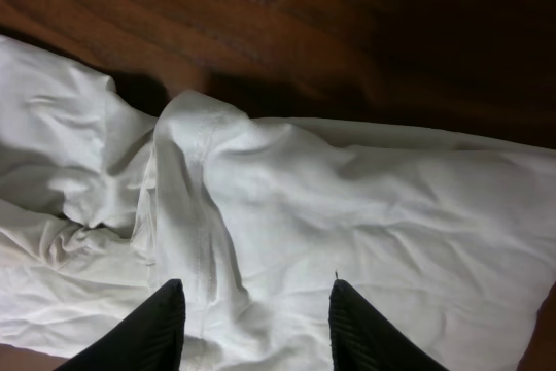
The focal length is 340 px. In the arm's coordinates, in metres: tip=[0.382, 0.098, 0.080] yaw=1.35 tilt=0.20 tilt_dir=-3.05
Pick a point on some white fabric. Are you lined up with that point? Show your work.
White fabric: at (283, 200)
Spot straight below the gripper: (269, 207)
Error right in the picture ≈ 0.008 m
Error up in the picture ≈ 0.010 m
Picture right, in the arm's axes = (cos(yaw), sin(yaw)) = (cos(1.35), sin(1.35)) = (0.219, 0.976)
Picture up, in the arm's axes = (-sin(yaw), cos(yaw)) = (-0.976, 0.219)
Move = error right × picture right + error up × picture up = 0.008 × (0.219, 0.976) + 0.010 × (-0.976, 0.219) = (-0.008, 0.010) m
New position = tip + move = (0.382, 0.098) + (-0.008, 0.010) = (0.374, 0.108) m
Length of the move = √((-0.008)² + 0.010²) = 0.013 m
Lined up (within 0.02 m)? 0.013 < 0.02, so yes
